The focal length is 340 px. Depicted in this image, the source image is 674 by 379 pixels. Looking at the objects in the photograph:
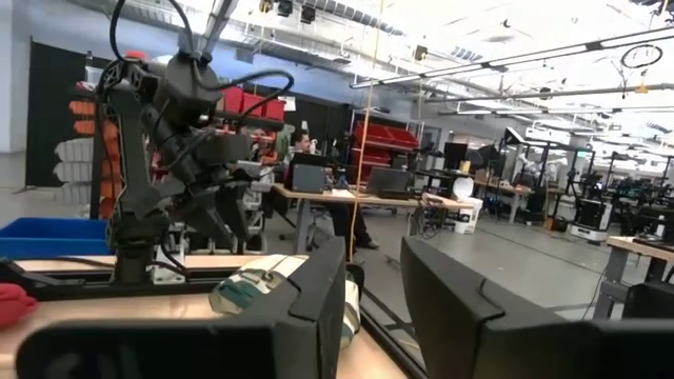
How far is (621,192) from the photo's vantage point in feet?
17.415

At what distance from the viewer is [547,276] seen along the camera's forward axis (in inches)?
144.56

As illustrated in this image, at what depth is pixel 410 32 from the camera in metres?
4.713

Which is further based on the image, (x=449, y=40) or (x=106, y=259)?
(x=449, y=40)

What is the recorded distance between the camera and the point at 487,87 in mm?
5677

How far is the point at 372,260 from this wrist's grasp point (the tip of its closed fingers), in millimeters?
3466

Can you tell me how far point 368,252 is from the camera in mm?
3696

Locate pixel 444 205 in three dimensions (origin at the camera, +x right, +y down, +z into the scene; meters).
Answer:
(0.908, 0.123, 2.912)

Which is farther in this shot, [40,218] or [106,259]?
[40,218]

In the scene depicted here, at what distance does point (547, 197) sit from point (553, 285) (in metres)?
2.806

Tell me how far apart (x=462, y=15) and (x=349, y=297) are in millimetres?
4658

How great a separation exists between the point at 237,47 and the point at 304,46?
38.19 inches

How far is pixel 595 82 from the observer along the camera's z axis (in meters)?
5.004

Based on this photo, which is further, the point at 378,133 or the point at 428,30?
the point at 428,30

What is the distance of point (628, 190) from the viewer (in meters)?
5.269

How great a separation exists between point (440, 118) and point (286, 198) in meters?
4.356

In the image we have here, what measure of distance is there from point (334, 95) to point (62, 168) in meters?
3.849

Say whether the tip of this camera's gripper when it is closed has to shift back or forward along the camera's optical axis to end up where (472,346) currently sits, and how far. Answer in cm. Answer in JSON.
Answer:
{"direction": "back", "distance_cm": 4.8}

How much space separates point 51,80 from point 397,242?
4.186m

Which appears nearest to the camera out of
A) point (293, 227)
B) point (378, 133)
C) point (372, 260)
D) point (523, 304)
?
point (523, 304)

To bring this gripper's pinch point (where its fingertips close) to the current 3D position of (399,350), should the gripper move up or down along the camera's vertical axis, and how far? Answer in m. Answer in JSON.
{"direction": "down", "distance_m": 0.218}

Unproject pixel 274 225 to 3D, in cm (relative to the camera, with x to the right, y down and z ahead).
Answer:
(-72.5, 38.6, 382.9)

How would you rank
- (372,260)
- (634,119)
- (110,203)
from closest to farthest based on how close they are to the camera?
(110,203), (372,260), (634,119)

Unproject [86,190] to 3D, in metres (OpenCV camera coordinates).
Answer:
(-1.759, -0.010, 2.352)

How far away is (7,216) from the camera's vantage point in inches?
108.96

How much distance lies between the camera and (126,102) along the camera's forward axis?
1.771ft

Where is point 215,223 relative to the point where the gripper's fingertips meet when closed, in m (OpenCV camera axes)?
(-0.162, 0.021, 0.308)
